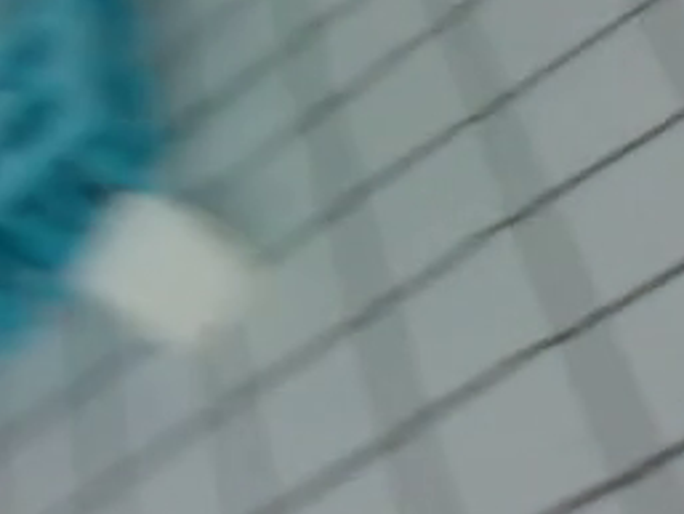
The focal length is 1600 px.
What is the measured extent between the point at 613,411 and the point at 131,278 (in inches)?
5.55

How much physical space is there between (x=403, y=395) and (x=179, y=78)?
0.567ft

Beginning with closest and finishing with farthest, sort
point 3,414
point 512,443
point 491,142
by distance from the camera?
point 512,443
point 491,142
point 3,414

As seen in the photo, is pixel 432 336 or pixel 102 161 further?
pixel 102 161

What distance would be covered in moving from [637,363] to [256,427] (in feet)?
0.345

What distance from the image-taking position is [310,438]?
0.392 m

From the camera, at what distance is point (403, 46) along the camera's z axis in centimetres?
45.1

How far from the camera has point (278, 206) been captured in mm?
446

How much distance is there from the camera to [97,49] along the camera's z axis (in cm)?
49.1

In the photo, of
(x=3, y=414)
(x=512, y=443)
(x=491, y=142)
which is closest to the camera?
(x=512, y=443)

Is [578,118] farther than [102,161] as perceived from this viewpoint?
No

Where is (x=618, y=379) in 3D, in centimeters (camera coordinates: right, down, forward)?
(5.7, 2.5, 34.4)

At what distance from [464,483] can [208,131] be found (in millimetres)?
171

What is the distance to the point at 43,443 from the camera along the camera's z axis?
45.8cm

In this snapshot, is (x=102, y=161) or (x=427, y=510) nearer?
(x=427, y=510)

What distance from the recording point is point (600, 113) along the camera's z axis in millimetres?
389

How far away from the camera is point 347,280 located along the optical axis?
0.413m

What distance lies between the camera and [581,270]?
14.42 inches

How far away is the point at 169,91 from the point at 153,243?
0.101 meters

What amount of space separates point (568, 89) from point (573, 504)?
0.370ft

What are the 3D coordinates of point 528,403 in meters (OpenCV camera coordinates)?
(0.040, 0.032, 0.356)

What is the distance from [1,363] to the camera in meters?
0.492

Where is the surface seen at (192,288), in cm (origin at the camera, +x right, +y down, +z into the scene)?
(-4.0, 0.9, 42.8)
